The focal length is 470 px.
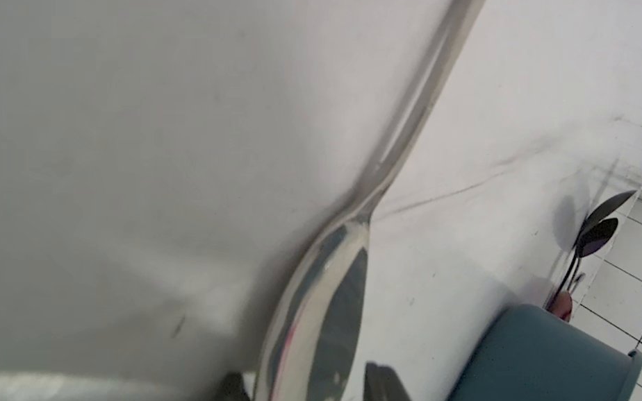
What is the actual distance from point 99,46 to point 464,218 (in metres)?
0.142

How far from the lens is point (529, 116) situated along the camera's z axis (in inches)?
6.84

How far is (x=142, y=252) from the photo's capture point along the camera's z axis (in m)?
0.065

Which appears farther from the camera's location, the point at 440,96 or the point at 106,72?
the point at 440,96

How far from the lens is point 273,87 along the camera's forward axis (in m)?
0.067

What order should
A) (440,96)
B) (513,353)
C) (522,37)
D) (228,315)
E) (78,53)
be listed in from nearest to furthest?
(78,53), (228,315), (440,96), (522,37), (513,353)

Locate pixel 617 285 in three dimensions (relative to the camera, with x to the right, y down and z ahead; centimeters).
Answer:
(46.7, 11.7, 79.9)

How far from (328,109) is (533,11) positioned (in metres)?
0.084

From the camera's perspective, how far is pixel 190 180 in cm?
6.4

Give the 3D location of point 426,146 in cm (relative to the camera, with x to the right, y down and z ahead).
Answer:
(2.6, -1.3, 11.5)

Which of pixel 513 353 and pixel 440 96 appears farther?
pixel 513 353

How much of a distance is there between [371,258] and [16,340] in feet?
0.266

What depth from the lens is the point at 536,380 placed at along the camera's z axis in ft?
0.862

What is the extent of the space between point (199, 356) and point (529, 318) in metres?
0.249

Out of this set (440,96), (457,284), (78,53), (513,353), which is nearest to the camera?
(78,53)

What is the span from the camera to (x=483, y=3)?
0.103 meters

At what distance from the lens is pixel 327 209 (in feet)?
0.317

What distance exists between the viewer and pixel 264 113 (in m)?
0.069

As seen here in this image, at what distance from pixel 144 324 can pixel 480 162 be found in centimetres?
11.6

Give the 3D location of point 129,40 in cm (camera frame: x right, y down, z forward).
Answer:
(-2.1, -1.6, 4.8)

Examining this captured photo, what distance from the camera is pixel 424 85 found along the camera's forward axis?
0.102 meters

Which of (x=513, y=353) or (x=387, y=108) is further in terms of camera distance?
(x=513, y=353)

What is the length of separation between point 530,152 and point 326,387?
13.5 centimetres
